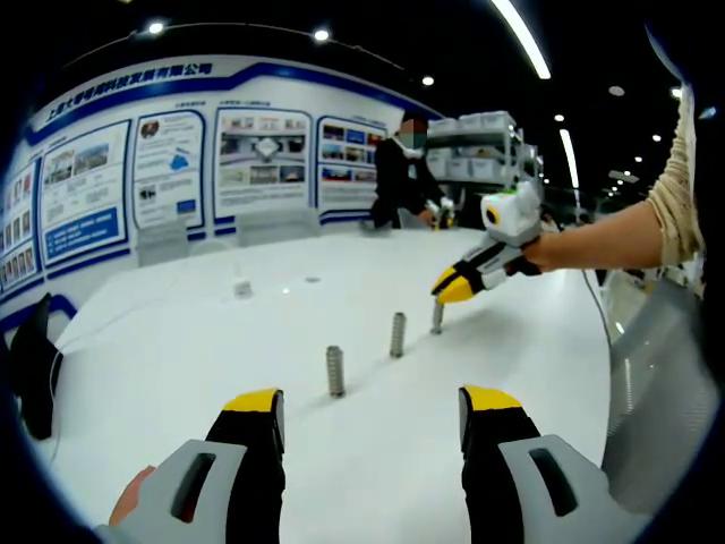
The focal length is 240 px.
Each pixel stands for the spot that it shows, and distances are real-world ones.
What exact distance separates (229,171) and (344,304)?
1942mm

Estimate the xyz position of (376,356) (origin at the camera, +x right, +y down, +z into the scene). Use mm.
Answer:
(11, 96, 286)

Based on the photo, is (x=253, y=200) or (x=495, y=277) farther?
(x=253, y=200)

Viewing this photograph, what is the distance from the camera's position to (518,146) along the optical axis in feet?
7.379

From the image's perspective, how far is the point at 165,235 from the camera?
1.312 m

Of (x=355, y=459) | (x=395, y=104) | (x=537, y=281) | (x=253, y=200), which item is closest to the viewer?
(x=355, y=459)

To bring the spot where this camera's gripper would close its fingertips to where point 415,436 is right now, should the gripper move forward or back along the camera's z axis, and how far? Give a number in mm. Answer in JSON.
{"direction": "forward", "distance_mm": 56}

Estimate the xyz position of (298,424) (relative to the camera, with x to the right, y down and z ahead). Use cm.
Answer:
(-6.2, 13.1, 18.1)

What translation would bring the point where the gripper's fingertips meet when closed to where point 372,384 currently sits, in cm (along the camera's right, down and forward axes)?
(0.1, 5.5, 12.2)

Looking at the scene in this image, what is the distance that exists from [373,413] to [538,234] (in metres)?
0.300

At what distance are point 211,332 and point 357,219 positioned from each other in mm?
2502

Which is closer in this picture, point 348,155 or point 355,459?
point 355,459

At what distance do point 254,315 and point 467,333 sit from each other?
34.3 cm

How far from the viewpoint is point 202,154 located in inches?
57.38

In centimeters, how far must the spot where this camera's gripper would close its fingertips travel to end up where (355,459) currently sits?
9.2

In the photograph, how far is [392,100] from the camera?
8.230 feet

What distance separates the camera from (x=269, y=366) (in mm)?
256

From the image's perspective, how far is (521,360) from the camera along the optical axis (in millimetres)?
257

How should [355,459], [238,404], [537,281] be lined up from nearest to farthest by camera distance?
[238,404] < [355,459] < [537,281]

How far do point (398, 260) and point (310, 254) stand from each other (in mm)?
295

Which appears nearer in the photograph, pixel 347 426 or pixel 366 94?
pixel 347 426

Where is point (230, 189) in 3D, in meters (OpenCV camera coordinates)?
(-1.182, -0.760, 1.733)

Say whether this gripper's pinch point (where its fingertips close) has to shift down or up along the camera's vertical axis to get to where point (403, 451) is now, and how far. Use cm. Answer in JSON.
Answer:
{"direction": "down", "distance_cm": 8.2}

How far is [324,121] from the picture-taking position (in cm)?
207.6

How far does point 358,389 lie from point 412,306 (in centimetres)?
22.1

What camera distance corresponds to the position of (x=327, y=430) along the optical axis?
17.9 centimetres

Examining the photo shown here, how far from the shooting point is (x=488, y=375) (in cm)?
24.0
